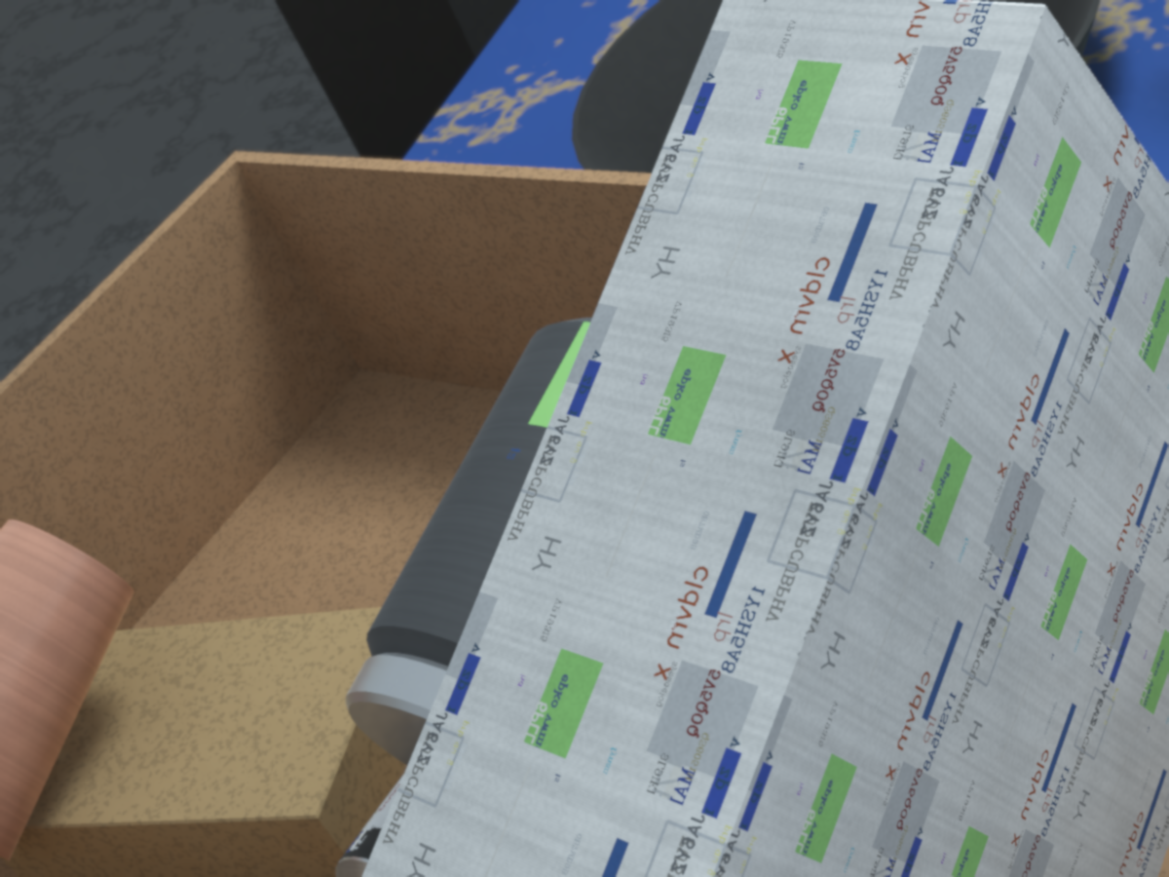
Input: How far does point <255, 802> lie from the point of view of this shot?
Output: The depth is 63.3 cm.
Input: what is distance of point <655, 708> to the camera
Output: Approximately 29.4 cm.
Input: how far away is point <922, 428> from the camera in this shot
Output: It's roughly 29.8 cm from the lens.
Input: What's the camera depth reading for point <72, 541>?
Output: It's 76.2 cm away.
